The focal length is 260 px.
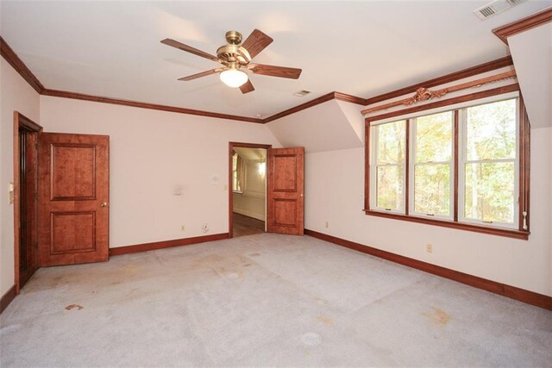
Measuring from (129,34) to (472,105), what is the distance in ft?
12.4

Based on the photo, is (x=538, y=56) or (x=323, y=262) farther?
(x=323, y=262)

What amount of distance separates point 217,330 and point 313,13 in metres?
2.72

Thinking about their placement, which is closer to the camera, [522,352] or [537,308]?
[522,352]

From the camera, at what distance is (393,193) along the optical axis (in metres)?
4.18

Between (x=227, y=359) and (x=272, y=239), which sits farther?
(x=272, y=239)

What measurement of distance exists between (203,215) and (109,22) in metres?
3.57

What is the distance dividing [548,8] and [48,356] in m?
4.50

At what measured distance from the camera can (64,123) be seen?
4.00 metres

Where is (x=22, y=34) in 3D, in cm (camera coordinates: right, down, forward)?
(-228, -135, 236)

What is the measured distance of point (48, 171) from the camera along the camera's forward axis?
12.2 feet

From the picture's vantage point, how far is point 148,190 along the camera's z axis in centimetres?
462

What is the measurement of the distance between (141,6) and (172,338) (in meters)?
2.62

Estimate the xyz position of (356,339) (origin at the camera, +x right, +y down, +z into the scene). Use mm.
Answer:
(650, 1258, 2111)

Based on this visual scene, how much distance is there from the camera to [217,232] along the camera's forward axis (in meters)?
5.32

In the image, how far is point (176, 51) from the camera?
2.67 m

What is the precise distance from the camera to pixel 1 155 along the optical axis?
2.54 meters

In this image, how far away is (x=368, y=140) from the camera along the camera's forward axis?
14.5ft

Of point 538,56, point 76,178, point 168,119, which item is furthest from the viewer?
point 168,119

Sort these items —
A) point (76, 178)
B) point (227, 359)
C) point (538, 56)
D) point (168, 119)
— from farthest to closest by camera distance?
point (168, 119), point (76, 178), point (538, 56), point (227, 359)

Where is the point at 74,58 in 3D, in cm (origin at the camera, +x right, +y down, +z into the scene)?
(-220, -137, 286)

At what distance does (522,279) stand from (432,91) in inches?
94.0

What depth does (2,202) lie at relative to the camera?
257 centimetres
